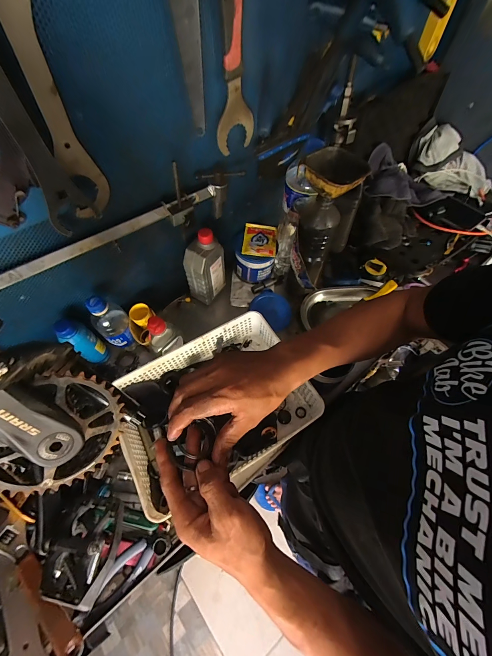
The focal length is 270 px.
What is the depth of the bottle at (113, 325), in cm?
54.3
